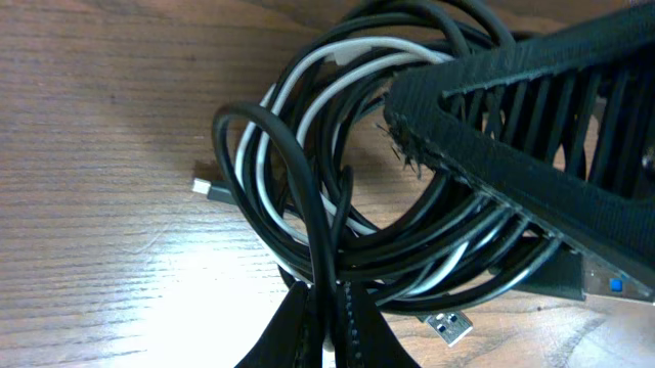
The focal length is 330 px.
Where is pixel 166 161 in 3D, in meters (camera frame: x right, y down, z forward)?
(-0.076, -0.011, 0.153)

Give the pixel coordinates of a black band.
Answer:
(320,235)

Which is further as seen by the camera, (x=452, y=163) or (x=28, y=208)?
(x=28, y=208)

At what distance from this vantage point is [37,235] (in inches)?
5.61

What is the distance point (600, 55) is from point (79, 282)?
20.4 centimetres

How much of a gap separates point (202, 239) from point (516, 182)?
5.44 inches

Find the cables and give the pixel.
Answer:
[450, 250]

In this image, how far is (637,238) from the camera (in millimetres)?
60

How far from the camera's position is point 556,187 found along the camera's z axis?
6.9cm

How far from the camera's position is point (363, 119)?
0.577 feet

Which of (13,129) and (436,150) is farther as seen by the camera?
(13,129)

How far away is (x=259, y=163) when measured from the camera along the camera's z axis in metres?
0.143

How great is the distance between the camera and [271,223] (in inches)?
5.62

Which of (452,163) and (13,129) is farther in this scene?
(13,129)

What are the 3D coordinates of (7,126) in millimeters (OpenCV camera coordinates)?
(-133, -24, 136)

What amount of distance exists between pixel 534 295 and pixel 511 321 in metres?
0.025

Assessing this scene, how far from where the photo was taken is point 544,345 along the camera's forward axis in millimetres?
228

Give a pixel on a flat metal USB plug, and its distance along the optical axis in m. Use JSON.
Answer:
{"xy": [450, 327], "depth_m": 0.191}

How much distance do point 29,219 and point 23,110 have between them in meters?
0.046

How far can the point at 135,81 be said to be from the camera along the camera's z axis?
0.480ft
